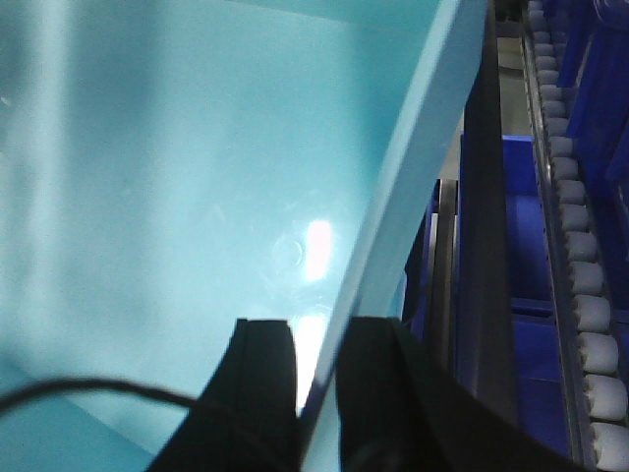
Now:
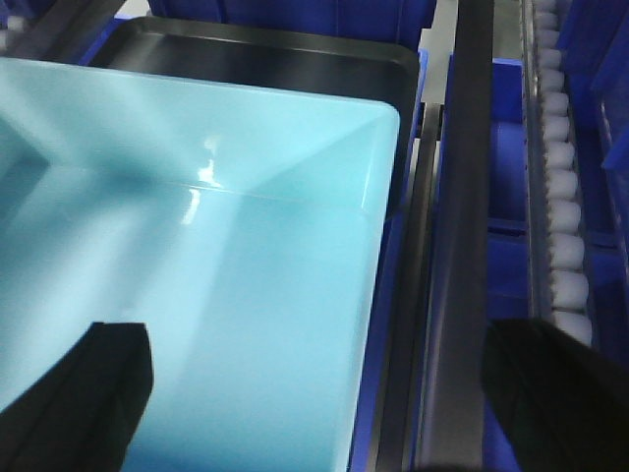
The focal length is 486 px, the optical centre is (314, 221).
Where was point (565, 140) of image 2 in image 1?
[585, 229]
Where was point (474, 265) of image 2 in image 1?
[501, 375]
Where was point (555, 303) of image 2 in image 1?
[593, 413]
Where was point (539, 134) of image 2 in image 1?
[557, 223]
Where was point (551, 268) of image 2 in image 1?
[585, 372]
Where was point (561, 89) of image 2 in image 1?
[576, 177]
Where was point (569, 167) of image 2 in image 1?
[593, 258]
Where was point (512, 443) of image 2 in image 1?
on the gripper
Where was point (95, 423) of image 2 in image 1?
on the gripper
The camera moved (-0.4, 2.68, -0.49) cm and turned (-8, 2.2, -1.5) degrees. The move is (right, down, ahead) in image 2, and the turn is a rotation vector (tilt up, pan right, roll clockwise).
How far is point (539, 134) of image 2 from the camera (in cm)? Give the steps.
In image 1: (557, 223)
Lens distortion: small
With the camera's turn undone = (557, 223) rotated by (8, -2.2, 1.5) degrees = (537, 161)
Shift in y = 161 - 134 = 27 px
Pixels from centre = 161 - 221 = -60 px
Depth = (focal length * move down - pixels from centre * move ahead) / shift = (486 * 2.68 - (-60) * (-0.49)) / 27 = (1302.48 - 29.4) / 27 = 1273.08 / 27 = 47.2 cm
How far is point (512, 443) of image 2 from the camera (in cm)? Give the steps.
In image 1: it moves with the camera, so can't triangulate
Depth by eye: about 10.1 cm
